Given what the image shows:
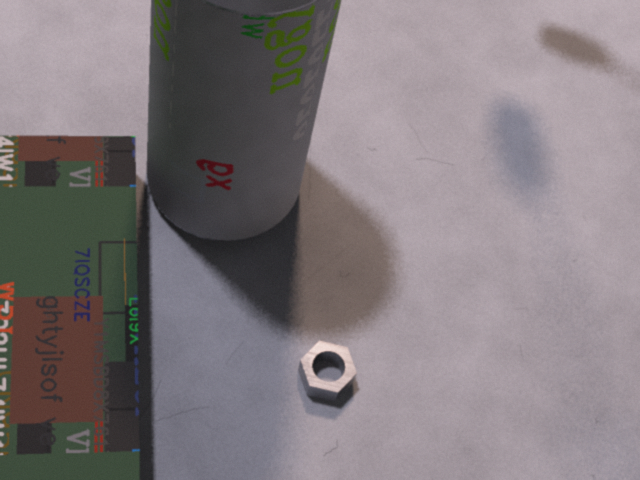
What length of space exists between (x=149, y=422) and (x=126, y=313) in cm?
3.7

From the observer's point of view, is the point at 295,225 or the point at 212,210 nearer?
the point at 212,210

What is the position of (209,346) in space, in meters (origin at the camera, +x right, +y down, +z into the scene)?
(-0.036, 0.035, 0.454)

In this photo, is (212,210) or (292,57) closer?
(292,57)

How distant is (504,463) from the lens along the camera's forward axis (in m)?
0.45

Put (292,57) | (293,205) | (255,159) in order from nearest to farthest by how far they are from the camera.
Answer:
(292,57) < (255,159) < (293,205)

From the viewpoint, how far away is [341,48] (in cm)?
51.6

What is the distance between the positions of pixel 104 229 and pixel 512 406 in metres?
0.14

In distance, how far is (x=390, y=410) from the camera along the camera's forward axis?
452 millimetres

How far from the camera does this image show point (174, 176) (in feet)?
1.45

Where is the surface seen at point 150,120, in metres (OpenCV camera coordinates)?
(-0.053, -0.037, 0.437)

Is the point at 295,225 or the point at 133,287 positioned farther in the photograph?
the point at 295,225

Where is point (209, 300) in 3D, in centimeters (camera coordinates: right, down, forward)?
(-3.6, 2.0, 46.2)

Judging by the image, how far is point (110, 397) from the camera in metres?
0.42

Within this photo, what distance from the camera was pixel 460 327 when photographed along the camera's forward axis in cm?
46.9

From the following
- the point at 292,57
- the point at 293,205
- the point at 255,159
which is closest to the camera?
the point at 292,57

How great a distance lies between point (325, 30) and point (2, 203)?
0.414 ft

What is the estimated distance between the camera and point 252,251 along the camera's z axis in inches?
18.60

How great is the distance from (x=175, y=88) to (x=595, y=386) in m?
0.17

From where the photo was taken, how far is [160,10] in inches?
14.96

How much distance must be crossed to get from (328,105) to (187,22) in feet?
0.46

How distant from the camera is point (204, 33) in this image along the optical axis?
370 mm

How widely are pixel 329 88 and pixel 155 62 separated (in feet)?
0.38
